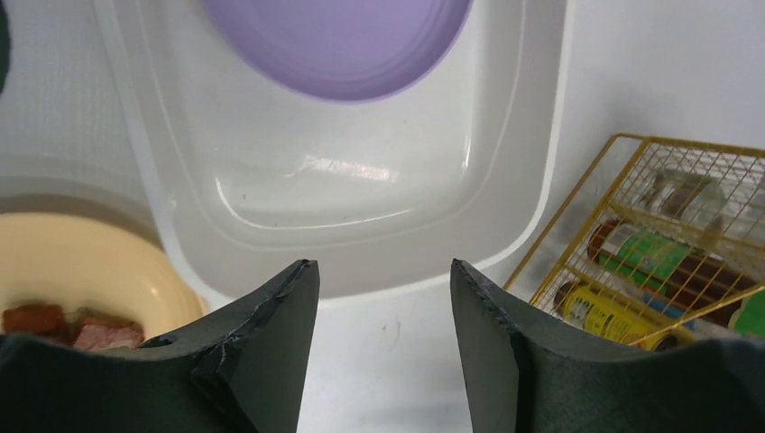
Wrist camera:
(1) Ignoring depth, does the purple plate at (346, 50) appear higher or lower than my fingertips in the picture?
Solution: In the picture, the purple plate at (346, 50) appears higher than the fingertips.
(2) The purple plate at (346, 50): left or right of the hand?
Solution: Left, judging by the image.
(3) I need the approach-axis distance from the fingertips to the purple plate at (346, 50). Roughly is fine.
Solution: Approximately 21 cm.
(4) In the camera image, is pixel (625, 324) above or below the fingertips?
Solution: Pixel (625, 324) appears below the fingertips in the camera image.
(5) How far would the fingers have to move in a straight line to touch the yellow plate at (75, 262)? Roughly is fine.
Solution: 26 cm, roughly.
